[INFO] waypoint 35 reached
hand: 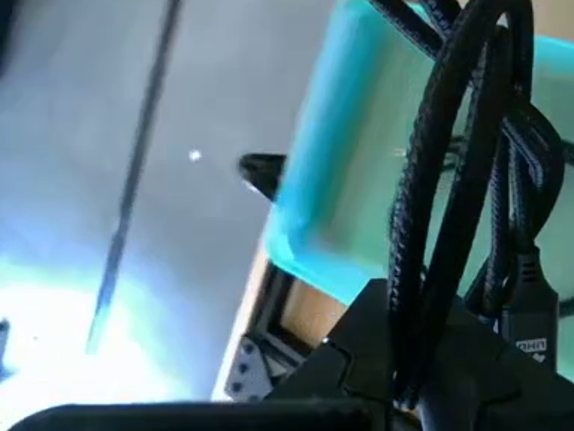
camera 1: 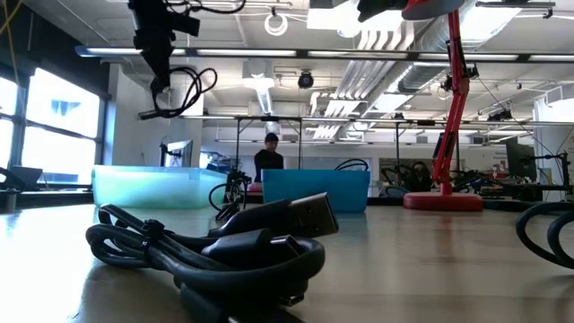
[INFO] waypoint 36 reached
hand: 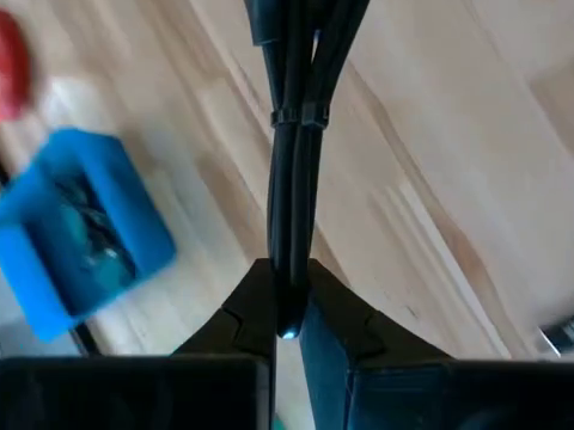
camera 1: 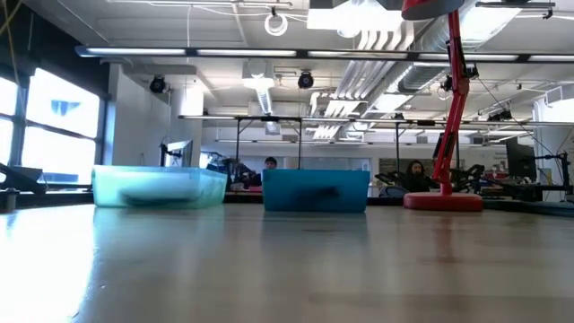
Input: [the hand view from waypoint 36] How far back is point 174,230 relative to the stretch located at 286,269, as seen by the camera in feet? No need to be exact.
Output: 1
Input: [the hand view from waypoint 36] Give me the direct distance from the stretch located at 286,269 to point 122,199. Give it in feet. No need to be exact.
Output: 1
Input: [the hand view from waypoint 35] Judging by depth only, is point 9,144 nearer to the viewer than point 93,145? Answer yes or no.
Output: No.
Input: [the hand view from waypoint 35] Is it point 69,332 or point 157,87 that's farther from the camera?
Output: point 69,332
